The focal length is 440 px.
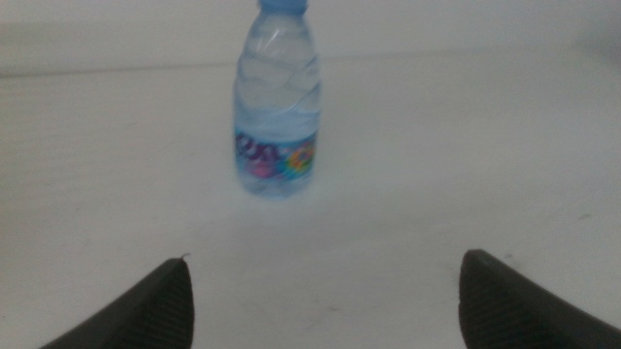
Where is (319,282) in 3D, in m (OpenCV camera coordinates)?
(0.007, 0.075, 0.304)

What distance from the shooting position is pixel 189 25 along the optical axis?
1.664 ft

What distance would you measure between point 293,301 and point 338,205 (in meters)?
0.11

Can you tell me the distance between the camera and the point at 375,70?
62.0 cm

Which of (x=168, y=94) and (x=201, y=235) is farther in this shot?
(x=168, y=94)

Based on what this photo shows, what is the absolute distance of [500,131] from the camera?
52.3 centimetres

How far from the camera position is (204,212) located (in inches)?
13.58

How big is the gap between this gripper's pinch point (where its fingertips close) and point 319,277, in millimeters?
193

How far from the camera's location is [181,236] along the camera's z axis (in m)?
0.32

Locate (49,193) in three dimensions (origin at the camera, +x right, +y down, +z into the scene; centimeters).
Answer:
(-20.0, 1.5, 33.9)

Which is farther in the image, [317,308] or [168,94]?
[168,94]

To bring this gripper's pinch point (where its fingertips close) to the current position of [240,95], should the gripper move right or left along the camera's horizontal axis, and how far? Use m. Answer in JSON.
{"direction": "left", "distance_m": 0.051}

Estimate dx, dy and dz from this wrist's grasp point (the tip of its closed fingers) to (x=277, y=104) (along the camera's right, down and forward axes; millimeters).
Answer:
(-26, -80, 184)

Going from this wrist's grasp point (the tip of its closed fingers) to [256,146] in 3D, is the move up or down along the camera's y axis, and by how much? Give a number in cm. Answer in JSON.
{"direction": "up", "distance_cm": 5.1}

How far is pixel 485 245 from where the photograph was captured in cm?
35.8

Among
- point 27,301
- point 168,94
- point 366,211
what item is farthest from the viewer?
point 168,94

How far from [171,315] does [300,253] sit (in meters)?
0.22

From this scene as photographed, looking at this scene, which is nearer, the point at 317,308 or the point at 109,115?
the point at 317,308

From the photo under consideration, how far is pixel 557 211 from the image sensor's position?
16.09 inches

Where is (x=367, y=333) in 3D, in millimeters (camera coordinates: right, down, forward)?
(36, 100, 276)

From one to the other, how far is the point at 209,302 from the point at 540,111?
50.2 cm

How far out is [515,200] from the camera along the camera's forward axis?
414 mm

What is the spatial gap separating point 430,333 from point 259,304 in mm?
111

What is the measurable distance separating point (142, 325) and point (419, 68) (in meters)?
0.62

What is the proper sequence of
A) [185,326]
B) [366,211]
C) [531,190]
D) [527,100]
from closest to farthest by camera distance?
[185,326] < [366,211] < [531,190] < [527,100]

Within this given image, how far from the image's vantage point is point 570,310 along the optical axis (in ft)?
0.28

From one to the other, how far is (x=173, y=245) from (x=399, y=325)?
0.16 meters
